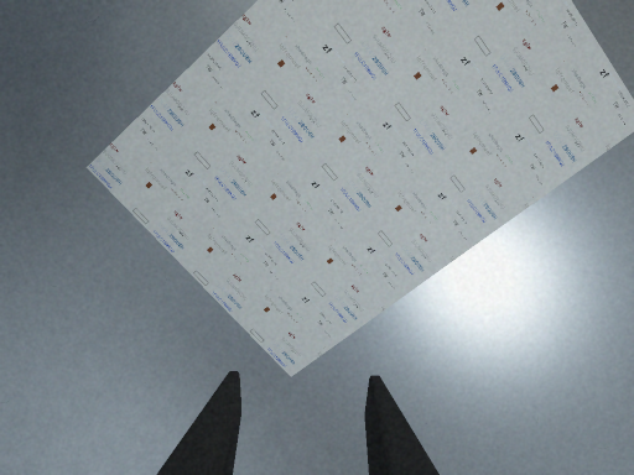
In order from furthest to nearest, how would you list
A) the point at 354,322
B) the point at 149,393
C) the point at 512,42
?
the point at 149,393 → the point at 354,322 → the point at 512,42

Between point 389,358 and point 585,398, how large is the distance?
0.502 feet

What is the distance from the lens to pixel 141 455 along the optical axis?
388mm

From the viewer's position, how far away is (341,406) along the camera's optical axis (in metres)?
0.366

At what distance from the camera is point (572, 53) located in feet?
0.927

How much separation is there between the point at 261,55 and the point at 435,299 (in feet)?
0.665

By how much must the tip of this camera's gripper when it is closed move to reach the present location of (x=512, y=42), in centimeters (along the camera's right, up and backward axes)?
(12.1, 15.6, -16.5)

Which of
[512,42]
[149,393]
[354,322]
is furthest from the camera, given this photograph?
[149,393]

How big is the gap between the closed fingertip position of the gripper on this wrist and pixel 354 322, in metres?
0.229

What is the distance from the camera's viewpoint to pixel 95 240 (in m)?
0.331

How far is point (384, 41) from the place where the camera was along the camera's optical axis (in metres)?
0.284

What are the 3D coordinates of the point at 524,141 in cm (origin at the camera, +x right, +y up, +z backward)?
(13.3, 6.1, -29.9)

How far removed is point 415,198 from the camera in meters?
0.313

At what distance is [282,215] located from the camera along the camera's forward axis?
0.320 m

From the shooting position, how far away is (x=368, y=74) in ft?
0.952

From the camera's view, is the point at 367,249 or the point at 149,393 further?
the point at 149,393

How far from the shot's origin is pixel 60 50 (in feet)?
0.960

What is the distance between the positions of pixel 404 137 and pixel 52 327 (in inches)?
11.52

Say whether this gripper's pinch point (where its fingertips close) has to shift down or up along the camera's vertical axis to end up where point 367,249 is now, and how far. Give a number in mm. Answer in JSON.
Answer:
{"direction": "up", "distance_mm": 31}

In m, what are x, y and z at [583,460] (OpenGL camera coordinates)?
(0.213, -0.178, -0.373)

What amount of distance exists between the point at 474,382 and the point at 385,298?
9.9 centimetres

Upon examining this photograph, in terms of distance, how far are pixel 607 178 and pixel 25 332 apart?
42.8 cm

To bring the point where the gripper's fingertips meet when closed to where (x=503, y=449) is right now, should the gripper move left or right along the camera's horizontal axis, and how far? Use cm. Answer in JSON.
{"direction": "right", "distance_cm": 15.2}

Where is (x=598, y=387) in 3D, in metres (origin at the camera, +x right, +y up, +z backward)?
(0.212, -0.113, -0.352)

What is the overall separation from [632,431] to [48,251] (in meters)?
0.459

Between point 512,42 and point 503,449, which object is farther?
point 503,449
